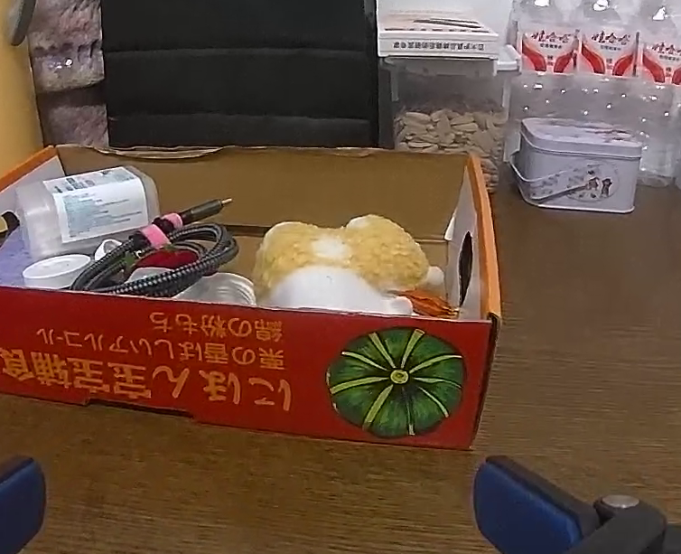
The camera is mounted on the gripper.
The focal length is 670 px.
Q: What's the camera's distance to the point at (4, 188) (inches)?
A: 17.2 in
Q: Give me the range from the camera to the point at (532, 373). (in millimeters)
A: 358 mm
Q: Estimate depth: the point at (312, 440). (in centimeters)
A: 30.8 cm
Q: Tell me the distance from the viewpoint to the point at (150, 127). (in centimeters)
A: 62.5 cm
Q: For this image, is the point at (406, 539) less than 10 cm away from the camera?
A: no
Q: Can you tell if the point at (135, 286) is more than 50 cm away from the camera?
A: no
